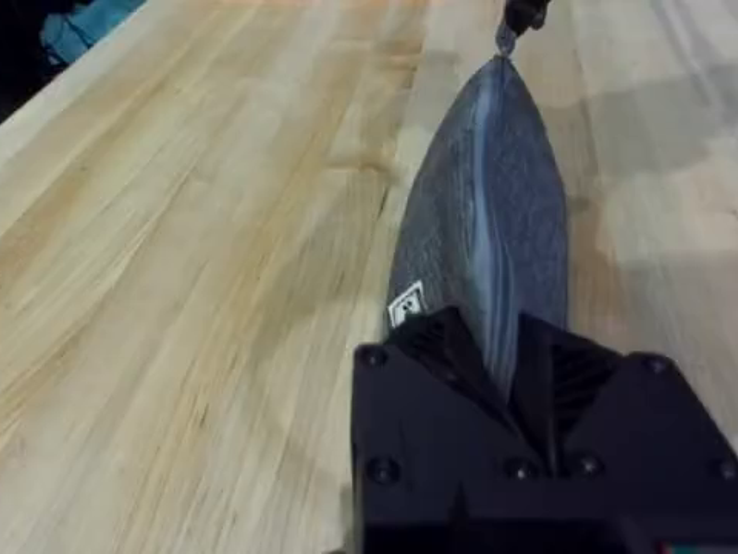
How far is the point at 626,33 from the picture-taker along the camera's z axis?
1.740ft

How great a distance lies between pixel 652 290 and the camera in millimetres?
303

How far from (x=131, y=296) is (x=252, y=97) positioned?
0.224 m

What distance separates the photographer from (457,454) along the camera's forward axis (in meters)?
0.110

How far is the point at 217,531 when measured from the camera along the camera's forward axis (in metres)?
0.214

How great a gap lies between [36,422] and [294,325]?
0.415ft

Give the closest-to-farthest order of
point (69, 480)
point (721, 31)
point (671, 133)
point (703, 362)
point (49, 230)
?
point (69, 480), point (703, 362), point (49, 230), point (671, 133), point (721, 31)

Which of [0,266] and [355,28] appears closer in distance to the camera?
[0,266]

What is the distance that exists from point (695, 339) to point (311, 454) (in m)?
0.194

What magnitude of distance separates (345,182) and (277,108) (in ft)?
0.380

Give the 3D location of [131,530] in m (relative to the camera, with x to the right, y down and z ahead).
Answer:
(-0.093, 0.099, 0.214)

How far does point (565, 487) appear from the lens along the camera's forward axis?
0.093 m

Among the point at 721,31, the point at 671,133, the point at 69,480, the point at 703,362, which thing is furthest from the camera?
the point at 721,31

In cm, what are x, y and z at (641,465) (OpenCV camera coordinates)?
(5.0, 3.4, 10.4)

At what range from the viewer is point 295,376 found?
265mm

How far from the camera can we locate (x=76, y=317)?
291mm

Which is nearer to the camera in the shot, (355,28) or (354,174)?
(354,174)

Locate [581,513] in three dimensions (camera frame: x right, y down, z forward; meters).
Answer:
(0.033, 0.037, 0.089)

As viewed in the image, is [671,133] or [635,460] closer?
[635,460]

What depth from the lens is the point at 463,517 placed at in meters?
0.094

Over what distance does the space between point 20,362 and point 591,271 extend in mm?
301

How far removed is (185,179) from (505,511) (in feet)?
1.115

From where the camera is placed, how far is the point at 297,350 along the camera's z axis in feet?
0.903
